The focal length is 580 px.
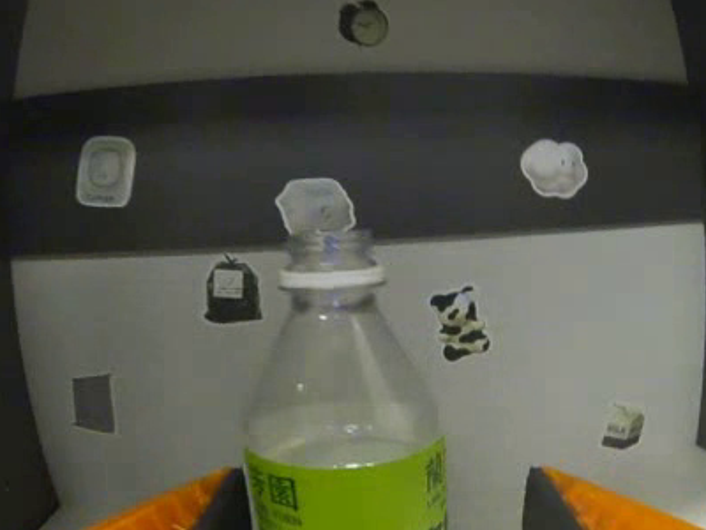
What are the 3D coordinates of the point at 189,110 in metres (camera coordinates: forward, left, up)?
(0.319, 0.100, 0.104)

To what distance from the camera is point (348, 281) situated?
0.156m

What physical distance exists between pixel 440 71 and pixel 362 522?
0.963 ft

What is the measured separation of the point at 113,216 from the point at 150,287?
0.175 feet

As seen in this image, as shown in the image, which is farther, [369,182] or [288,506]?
[369,182]

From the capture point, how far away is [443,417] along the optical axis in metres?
0.342

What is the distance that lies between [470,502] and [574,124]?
297 millimetres

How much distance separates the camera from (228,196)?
0.323m

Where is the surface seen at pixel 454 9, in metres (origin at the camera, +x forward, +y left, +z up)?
(0.330, -0.065, 0.189)

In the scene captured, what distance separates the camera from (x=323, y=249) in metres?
0.158

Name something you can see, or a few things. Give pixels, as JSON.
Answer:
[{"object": "clear bottle", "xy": [346, 488]}]

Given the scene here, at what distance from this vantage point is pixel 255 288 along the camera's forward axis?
1.074 ft

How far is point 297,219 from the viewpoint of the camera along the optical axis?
32.7 centimetres

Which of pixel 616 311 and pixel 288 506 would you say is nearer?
pixel 288 506

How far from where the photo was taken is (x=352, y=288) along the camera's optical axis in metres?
0.157

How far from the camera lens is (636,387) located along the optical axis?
0.356 m
